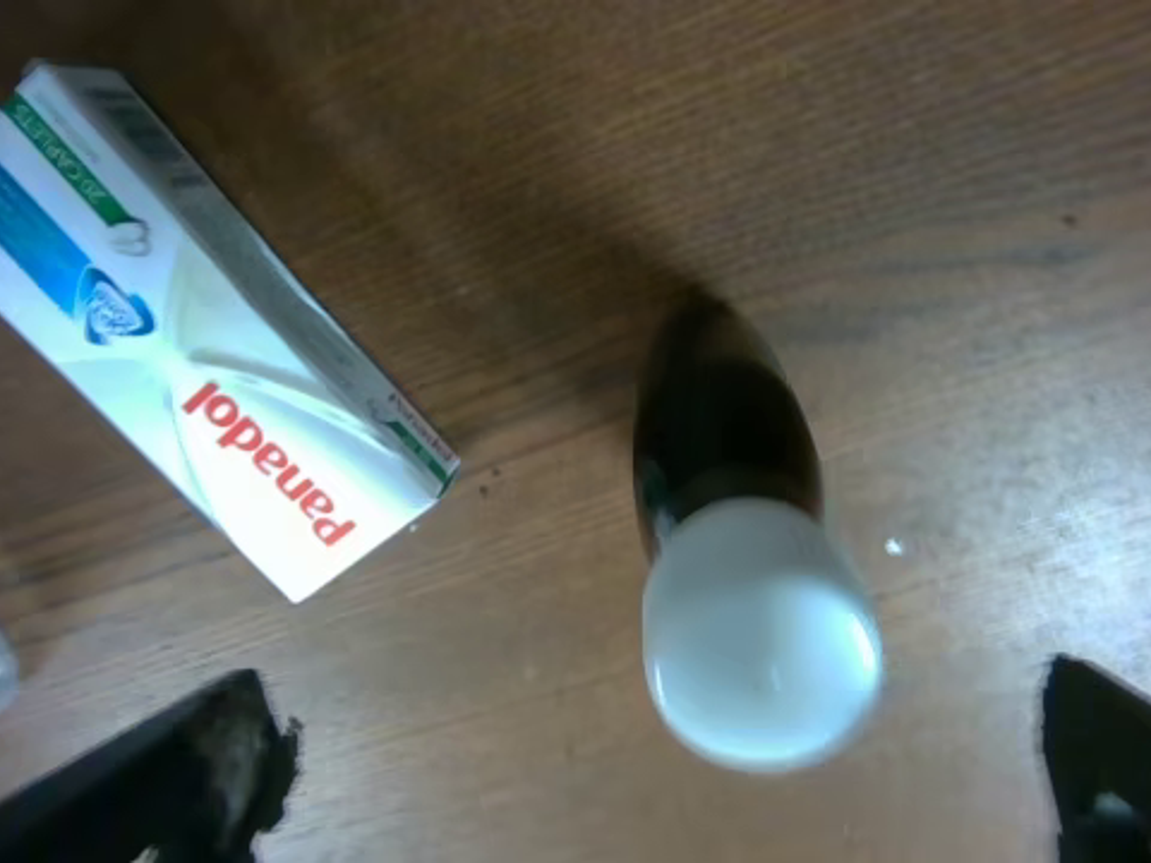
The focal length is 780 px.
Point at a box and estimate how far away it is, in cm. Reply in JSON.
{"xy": [70, 214], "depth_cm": 16.5}
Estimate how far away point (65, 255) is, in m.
0.17
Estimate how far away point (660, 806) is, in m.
0.24
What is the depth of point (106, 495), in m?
0.22
